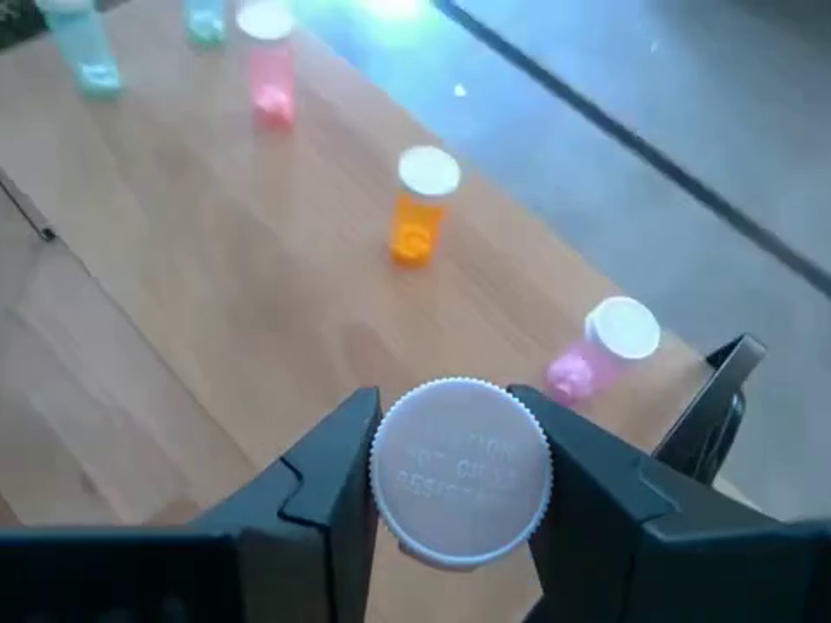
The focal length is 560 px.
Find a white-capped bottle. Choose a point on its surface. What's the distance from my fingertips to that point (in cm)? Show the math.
Where the fingertips would meet: pixel (452, 407), depth ≈ 10.9 cm
White-capped bottle: pixel (461, 471), depth ≈ 7.8 cm
Forward = object depth - fingertip depth = 7.8 - 10.9 = -3.1 cm
Right of the fingertips ≈ -0.2 cm
Down from the fingertips ≈ 0.4 cm
Straight-line distance = √(forward² + right² + down²) = √((-3.1)² + (-0.2)² + 0.4²) = 3.1 cm
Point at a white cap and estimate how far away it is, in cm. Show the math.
Position in the image: (414, 468)
Edge pixels: (431, 381), (491, 561)
Apparent size = √((491 - 431)² + (561 - 381)²) = 190 px
Real size ≈ 2.6 cm
Distance from the camera = focal length · real size / apparent size = 560 · 2.6 / 190 = 7.7 cm
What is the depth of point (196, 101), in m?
0.322
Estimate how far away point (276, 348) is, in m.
0.260
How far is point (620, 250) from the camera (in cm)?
154.8
